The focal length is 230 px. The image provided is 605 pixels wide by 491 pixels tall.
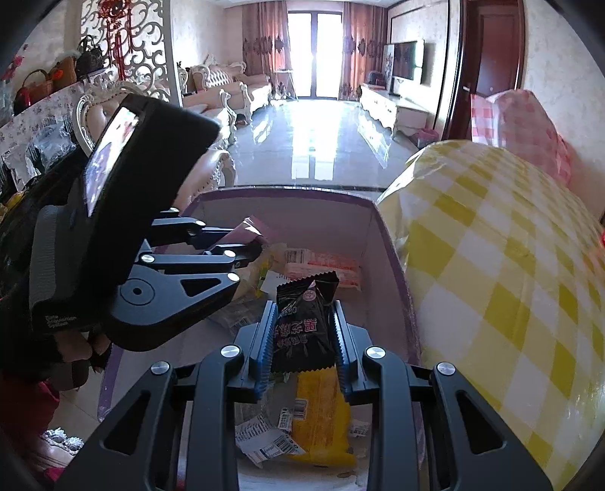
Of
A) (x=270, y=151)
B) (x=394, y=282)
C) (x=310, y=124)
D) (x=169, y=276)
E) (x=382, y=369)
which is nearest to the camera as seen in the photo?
(x=382, y=369)

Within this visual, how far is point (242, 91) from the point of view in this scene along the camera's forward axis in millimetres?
2549

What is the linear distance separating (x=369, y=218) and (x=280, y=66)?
5.098 m

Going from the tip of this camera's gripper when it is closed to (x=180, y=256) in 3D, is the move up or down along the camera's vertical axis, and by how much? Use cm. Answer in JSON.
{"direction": "up", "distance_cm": 3.3}

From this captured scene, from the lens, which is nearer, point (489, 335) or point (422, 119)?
point (489, 335)

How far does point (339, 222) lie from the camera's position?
1.051 feet

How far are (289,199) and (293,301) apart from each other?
0.218 m

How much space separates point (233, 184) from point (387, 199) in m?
1.205

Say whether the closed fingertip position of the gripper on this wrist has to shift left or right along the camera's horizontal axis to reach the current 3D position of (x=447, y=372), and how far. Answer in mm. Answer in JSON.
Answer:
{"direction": "right", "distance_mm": 46}

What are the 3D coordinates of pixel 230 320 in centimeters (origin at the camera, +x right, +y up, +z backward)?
(-8.7, -8.2, -25.3)

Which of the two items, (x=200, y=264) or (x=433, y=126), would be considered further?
(x=433, y=126)

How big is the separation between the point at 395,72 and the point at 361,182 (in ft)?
10.018

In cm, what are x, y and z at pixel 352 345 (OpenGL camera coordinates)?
(1.8, -3.6, -8.2)

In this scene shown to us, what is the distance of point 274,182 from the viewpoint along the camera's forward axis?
1798mm

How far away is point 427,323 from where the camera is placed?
15.9cm

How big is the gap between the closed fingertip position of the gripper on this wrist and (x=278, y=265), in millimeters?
168

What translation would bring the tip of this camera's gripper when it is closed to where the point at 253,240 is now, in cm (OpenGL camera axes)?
(-4.4, 4.5, -6.7)

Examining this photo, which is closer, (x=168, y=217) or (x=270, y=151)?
(x=168, y=217)

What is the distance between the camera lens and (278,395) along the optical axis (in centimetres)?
21.5

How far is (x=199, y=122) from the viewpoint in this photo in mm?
66

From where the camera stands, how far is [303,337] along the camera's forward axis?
99 millimetres

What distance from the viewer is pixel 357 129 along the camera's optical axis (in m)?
2.850

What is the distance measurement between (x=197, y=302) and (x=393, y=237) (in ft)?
0.714

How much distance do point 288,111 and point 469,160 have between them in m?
3.907

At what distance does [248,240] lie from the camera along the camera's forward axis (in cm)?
19.3

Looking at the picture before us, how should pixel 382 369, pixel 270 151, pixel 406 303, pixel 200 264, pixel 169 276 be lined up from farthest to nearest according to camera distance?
pixel 270 151 > pixel 406 303 > pixel 200 264 > pixel 169 276 > pixel 382 369

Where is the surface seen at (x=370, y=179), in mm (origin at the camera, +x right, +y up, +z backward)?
(568, 605, -1872)
